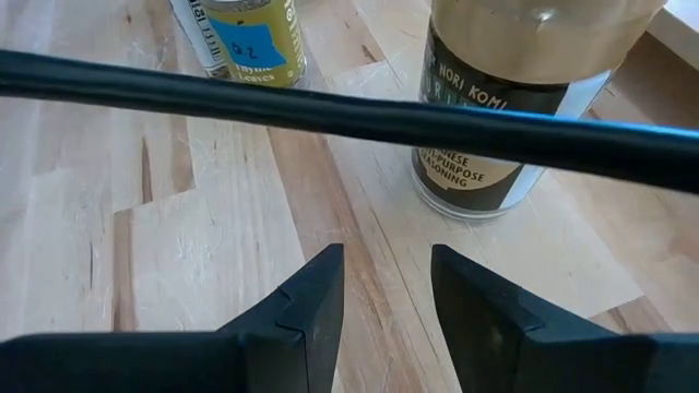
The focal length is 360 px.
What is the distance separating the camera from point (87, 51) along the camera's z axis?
24.5cm

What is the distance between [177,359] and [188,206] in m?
0.157

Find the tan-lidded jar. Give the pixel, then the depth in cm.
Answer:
(519,49), 8.4 cm

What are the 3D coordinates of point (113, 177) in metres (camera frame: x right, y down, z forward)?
(-0.130, -0.012, 0.189)

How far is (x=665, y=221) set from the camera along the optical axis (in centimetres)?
16.1

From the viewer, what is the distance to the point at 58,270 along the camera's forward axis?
0.533ft

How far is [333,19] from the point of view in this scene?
25.1 cm

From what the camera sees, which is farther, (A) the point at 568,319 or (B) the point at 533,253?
(B) the point at 533,253

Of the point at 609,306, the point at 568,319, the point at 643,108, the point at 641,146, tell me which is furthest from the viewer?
the point at 643,108

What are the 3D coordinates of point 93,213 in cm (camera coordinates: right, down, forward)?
(-13.3, 0.7, 17.8)

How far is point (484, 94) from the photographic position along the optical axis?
9.7 centimetres

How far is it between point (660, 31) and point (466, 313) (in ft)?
0.630

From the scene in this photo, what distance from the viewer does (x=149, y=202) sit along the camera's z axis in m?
0.179

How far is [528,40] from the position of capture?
82mm

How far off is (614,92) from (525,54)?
163 millimetres

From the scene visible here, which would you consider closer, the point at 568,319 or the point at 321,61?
the point at 568,319

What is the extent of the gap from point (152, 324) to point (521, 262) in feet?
0.527

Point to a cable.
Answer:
(329, 109)

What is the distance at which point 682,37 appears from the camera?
165 mm
